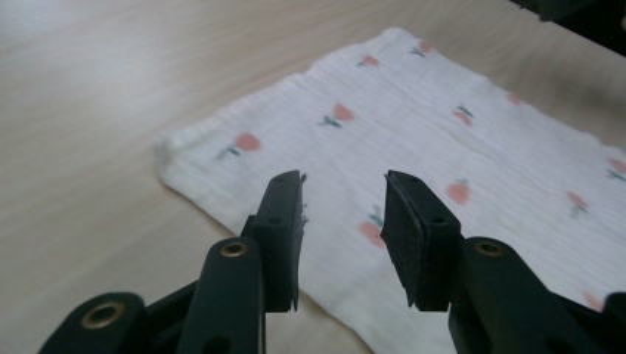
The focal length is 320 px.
- how far is it pixel (358, 130) to the cloth at pixel (443, 148)
(A) 6.6 cm (B) 11.4 cm
- (A) 6.6 cm
- How far off is pixel (598, 90) from whoever took this picture?
(A) 33.8 cm (B) 21.2 cm
- (A) 33.8 cm
- please estimate depth for the cloth at pixel (443, 148)
(A) 50.6 cm (B) 10.9 cm (C) 23.5 cm
- (C) 23.5 cm
- What's the camera depth reading for pixel (358, 130)?
(A) 10.4 cm (B) 50.3 cm (C) 22.9 cm
- (C) 22.9 cm
- How far away does pixel (350, 117) sit from the point where this was shot?
(A) 23.6 cm (B) 14.4 cm
- (A) 23.6 cm
- What distance separates pixel (282, 98) from the camera?
(A) 23.4 cm (B) 33.4 cm
- (A) 23.4 cm
- What's the distance from my viewpoint to pixel (337, 111)?
(A) 60.7 cm (B) 23.7 cm (C) 37.9 cm (D) 97.3 cm
- (B) 23.7 cm
- Find the real distance, not the image one, between pixel (350, 117) and pixel (337, 111).
- 1.1 cm
